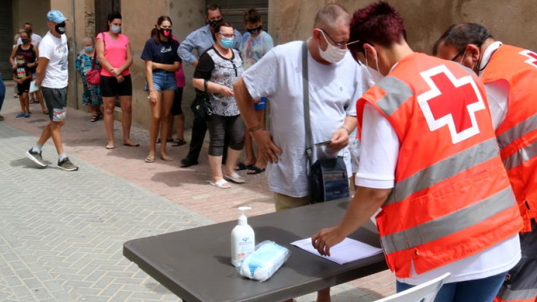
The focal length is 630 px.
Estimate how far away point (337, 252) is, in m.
2.738
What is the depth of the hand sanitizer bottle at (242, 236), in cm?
254.3
